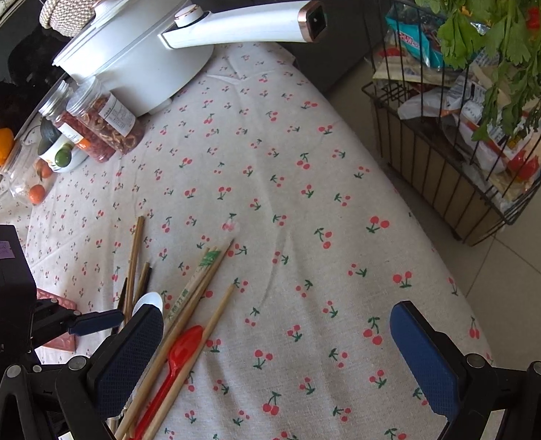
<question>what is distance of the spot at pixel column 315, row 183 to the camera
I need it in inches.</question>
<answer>8.8 in</answer>
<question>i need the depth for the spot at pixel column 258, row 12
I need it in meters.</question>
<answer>0.201 m</answer>
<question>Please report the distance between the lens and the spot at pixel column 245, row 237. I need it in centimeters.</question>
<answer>22.7 cm</answer>
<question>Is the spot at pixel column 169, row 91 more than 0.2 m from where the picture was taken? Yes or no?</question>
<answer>yes</answer>
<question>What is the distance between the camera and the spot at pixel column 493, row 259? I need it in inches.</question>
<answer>15.4 in</answer>
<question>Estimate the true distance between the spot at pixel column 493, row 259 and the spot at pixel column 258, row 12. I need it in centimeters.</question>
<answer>56.3 cm</answer>
